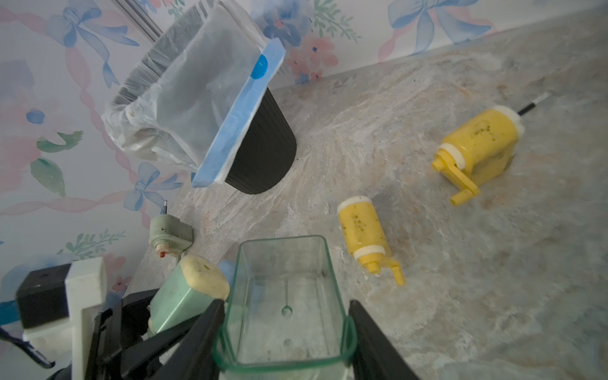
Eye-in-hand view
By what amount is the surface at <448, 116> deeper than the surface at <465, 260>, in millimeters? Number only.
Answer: 91
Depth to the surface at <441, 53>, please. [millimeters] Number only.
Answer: 408
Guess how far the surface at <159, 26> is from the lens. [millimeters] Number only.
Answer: 625
